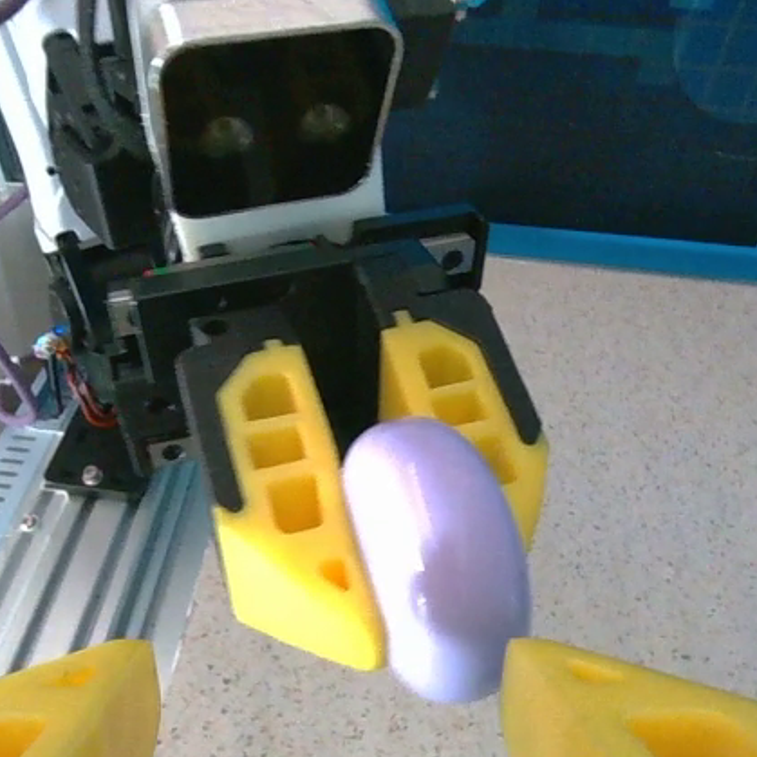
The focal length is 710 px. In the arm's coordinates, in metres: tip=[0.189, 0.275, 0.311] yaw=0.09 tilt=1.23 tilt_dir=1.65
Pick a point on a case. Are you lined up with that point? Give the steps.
Case: pixel (438, 560)
Where the gripper would land if it went straight down: below the image
Gap right in the image ≈ 0.017 m
Gap up in the image ≈ 0.017 m
Image right, in the arm's axes = (cos(yaw), sin(yaw)) = (cos(0.09), sin(0.09)) = (0.996, 0.090)
Image up, in the arm's axes = (-sin(yaw), cos(yaw)) = (-0.090, 0.996)
Move = gap right · image right + gap up · image up = 0.017 · (0.996, 0.090) + 0.017 · (-0.090, 0.996) = (0.015, 0.018) m
New position = tip + move = (0.189, 0.275) + (0.015, 0.018) = (0.204, 0.293) m
Length of the move = √(0.015² + 0.018²) = 0.023 m
Lined up (within 0.02 m)? 0.023 ≥ 0.02, so no
